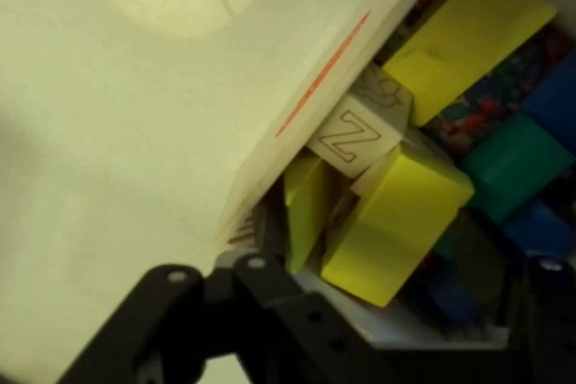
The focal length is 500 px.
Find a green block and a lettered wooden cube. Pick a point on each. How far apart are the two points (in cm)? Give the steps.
Green block: pixel (520, 159), depth ≈ 17.8 cm
Lettered wooden cube: pixel (360, 132), depth ≈ 16.8 cm
Offset across the image ≈ 6.0 cm
Depth offset = 17.8 - 16.8 = 1.0 cm
Distance = √(offset across the image² + depth offset²) = √(6.0² + 1.0²) = 6.1 cm
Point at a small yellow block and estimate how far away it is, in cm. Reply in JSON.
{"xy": [316, 184], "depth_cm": 18.1}
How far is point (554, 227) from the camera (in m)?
0.19
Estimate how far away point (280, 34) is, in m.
0.20
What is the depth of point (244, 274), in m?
0.12
